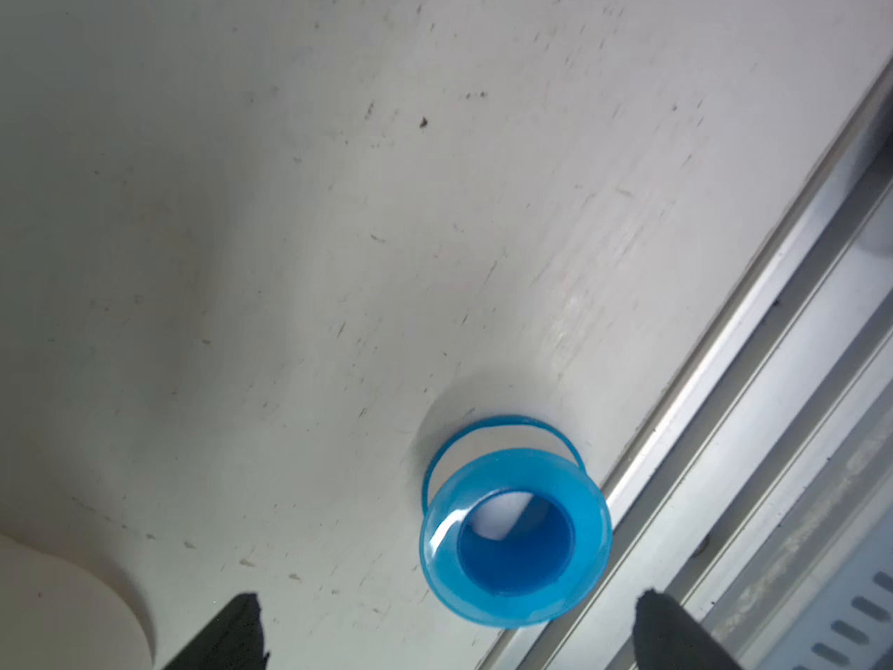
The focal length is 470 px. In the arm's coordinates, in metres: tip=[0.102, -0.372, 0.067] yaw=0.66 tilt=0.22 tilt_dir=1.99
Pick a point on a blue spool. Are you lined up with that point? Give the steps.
Blue spool: at (511, 574)
Spot straight below the gripper: (459, 518)
Gap right in the image: about 0.015 m
Gap up in the image: about -0.022 m
Image right, in the arm's axes = (cos(yaw), sin(yaw)) = (cos(0.66), sin(0.66)) = (0.790, 0.613)
Image up, in the arm's axes = (-sin(yaw), cos(yaw)) = (-0.613, 0.790)
Move = gap right * image right + gap up * image up = 0.015 * (0.790, 0.613) + (-0.022) * (-0.613, 0.790) = (0.025, -0.008) m
New position = tip + move = (0.102, -0.372) + (0.025, -0.008) = (0.127, -0.380) m
Distance to move = sqrt(0.025^2 + (-0.008)^2) = 0.026 m
Lined up (within 0.02 m)? 0.026 >= 0.02, so no
